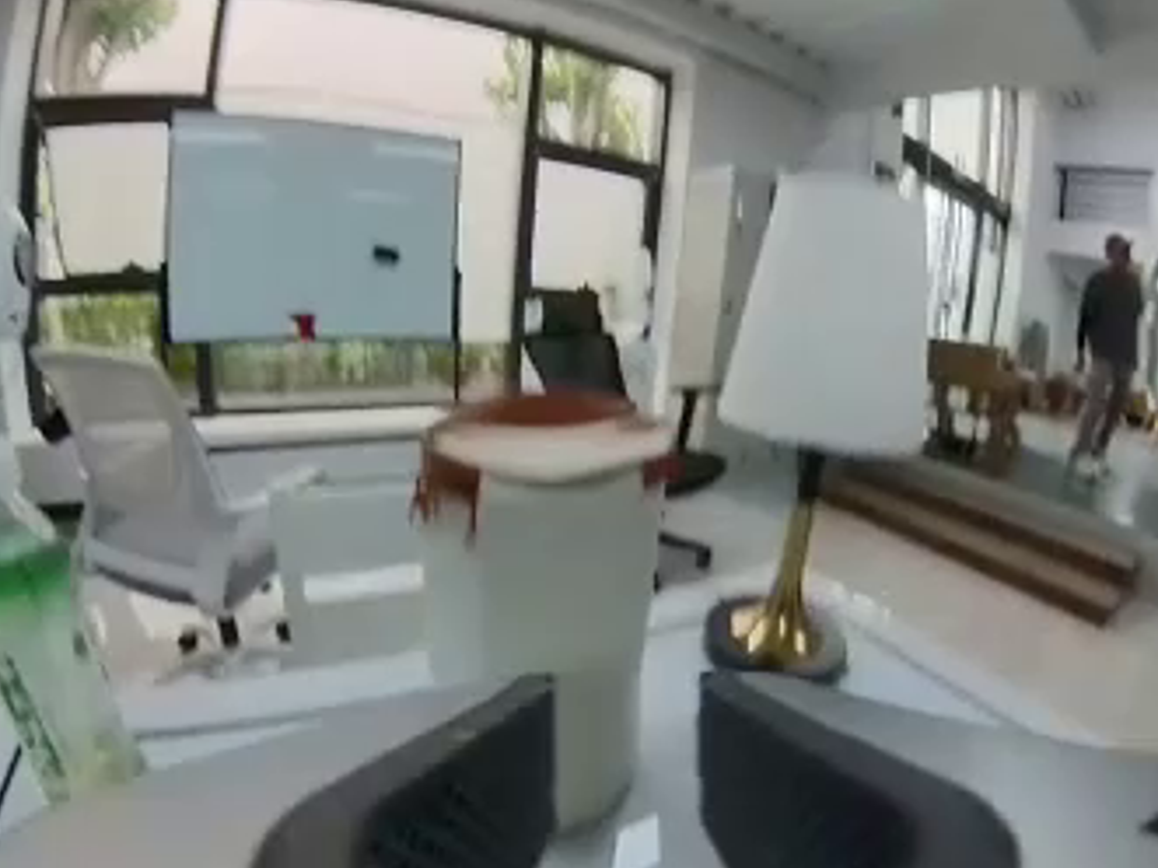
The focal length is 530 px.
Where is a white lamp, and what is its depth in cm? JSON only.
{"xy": [830, 348], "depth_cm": 33.0}
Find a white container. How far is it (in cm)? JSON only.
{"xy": [544, 491], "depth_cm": 21.5}
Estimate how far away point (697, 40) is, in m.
2.81
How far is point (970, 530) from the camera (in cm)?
251.5
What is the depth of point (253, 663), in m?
1.26
